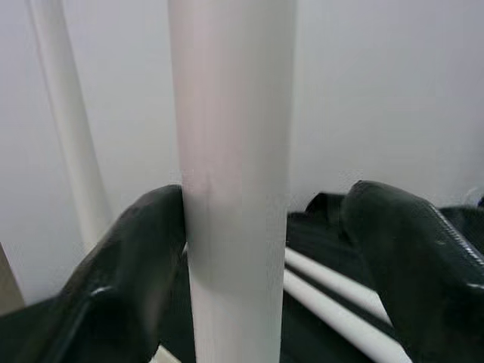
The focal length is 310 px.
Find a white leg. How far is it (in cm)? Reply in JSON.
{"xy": [231, 181], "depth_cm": 8.1}
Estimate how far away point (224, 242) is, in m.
0.087
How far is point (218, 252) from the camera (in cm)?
8.8
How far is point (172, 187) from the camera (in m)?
0.091
